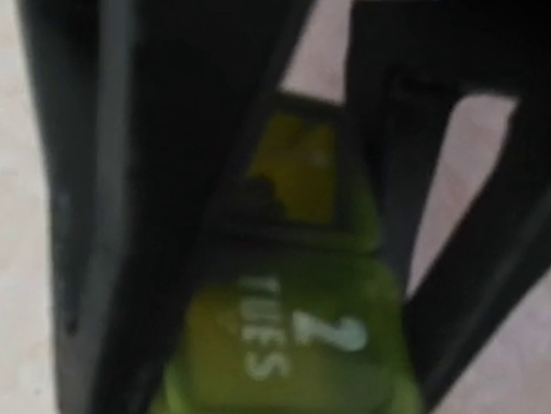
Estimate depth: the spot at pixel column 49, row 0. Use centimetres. The range from the camera to the spot at pixel column 49, row 0 is 11.5 cm.
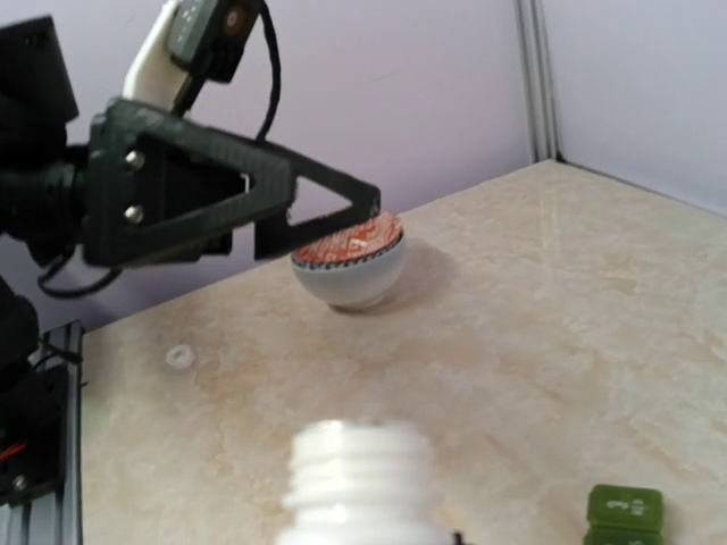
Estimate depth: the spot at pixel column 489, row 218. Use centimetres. The range from the camera to the spot at pixel column 489, row 218 is 71.1 cm.
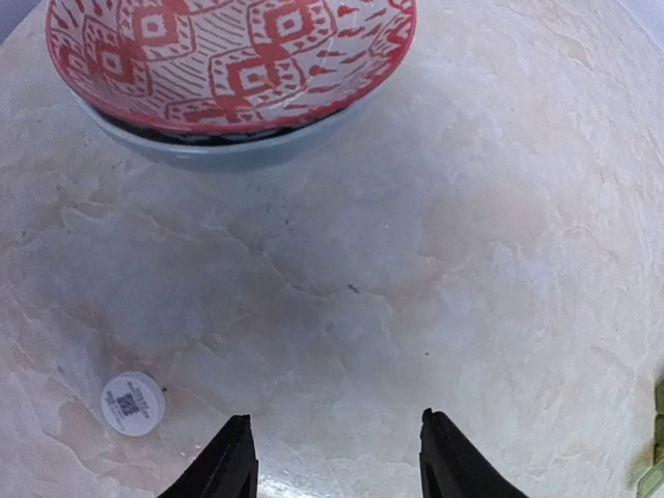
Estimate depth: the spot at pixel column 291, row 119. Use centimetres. The range from the camera to the spot at pixel column 291, row 119 is 8.5 cm.
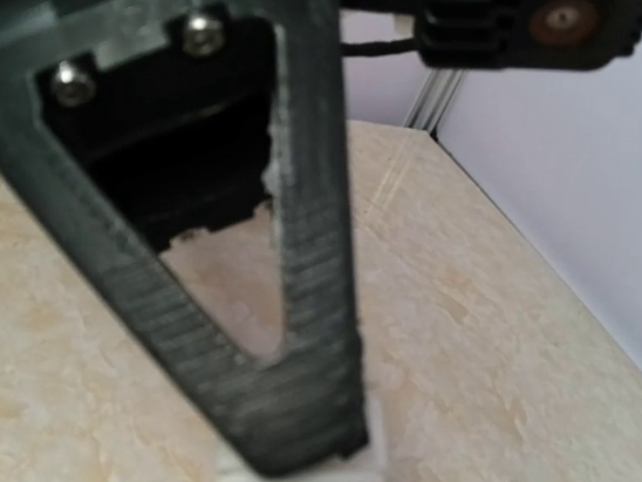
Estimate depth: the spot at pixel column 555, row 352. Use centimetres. The range from the camera to the spot at pixel column 555, row 352 is 53.1 cm.
